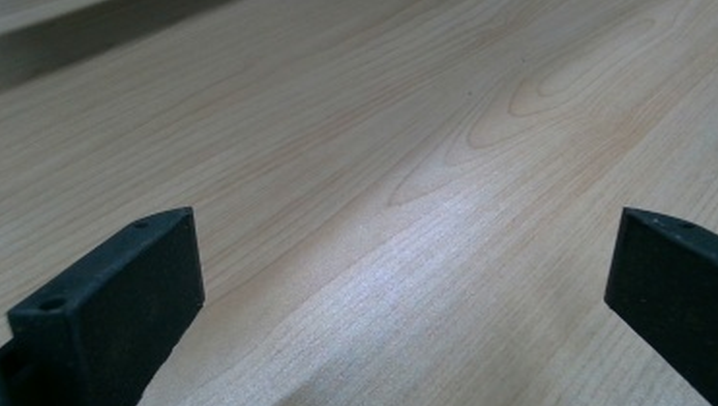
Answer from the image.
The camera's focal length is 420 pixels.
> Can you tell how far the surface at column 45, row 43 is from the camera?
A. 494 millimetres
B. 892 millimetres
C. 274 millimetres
C
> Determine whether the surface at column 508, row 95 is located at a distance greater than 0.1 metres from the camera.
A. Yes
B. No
A
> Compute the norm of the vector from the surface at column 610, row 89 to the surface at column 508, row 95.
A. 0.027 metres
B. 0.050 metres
B
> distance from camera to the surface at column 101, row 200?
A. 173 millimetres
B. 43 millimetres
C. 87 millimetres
A
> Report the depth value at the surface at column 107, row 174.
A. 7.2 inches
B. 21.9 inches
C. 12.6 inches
A
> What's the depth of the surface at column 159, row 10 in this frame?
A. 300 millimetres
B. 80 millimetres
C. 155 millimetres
A
